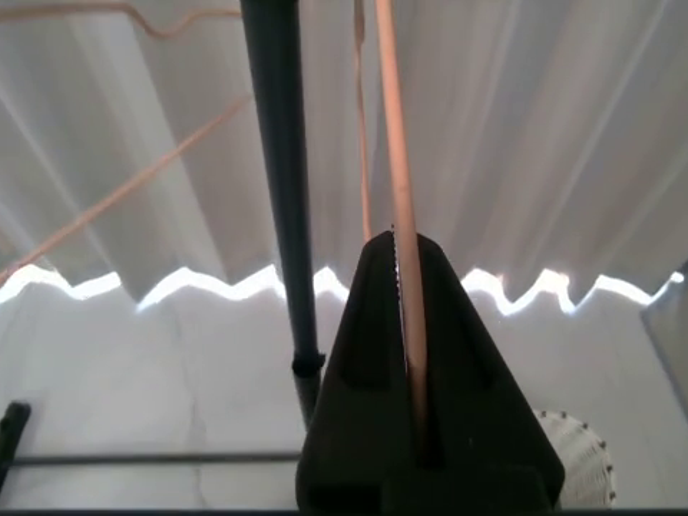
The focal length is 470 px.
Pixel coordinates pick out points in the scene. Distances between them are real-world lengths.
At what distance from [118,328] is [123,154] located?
1.643 ft

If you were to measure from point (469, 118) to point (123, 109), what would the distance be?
0.634 meters

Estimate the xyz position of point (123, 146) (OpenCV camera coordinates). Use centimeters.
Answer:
(-43.9, -22.2, 92.9)

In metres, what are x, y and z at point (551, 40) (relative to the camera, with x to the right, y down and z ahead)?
(0.327, -0.344, 0.714)

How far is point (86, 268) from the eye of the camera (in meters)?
1.254

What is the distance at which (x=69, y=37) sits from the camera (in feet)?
2.417

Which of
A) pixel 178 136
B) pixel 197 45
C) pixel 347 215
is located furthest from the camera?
pixel 347 215

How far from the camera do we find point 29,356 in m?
1.167

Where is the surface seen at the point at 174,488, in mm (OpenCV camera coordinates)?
(-372, 503, 1013)

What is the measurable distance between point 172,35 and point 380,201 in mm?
513

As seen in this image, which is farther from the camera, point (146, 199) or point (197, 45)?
point (146, 199)

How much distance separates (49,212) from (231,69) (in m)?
0.628

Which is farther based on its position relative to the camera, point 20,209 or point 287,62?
point 20,209

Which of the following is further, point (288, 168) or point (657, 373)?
point (657, 373)

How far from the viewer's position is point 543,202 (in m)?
1.022

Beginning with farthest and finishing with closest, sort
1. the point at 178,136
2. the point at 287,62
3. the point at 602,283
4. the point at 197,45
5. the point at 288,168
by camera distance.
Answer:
the point at 602,283
the point at 178,136
the point at 197,45
the point at 288,168
the point at 287,62

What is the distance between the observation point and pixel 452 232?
3.718ft

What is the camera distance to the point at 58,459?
40.70 inches

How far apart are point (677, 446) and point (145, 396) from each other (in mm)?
1299

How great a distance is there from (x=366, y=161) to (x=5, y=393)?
101.7 cm

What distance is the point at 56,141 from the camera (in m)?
0.904

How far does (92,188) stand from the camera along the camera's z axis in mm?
1011

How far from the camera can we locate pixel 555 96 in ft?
2.632
